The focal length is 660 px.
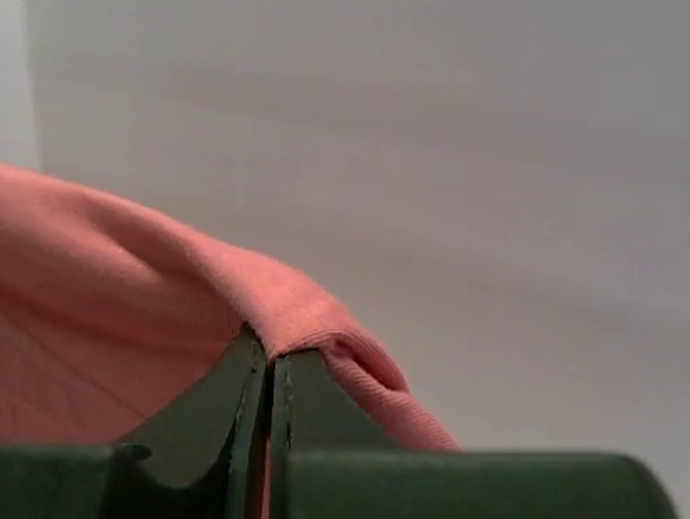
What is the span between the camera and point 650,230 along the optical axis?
0.67 meters

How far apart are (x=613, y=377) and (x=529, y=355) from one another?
0.297ft

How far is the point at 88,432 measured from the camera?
0.17 metres

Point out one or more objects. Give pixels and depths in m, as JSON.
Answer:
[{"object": "cloth", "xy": [20, 298], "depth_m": 0.169}]

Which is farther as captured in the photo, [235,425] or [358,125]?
[358,125]

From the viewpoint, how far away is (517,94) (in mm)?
681

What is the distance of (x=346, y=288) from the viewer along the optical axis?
0.86 meters

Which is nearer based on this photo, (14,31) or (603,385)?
(603,385)

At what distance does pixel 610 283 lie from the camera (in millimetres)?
701

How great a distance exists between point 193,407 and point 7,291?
0.11 meters

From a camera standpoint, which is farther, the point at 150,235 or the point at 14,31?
the point at 14,31

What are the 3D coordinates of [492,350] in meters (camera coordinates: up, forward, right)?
(-0.107, 0.789, 0.174)

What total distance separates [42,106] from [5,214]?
3.125 feet

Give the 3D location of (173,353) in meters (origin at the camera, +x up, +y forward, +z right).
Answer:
(-0.023, 0.161, -0.042)

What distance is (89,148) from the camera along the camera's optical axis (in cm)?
98.7

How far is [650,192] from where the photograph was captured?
2.146 ft

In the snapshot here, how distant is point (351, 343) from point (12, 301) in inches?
3.94

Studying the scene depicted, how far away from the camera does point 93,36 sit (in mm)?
911
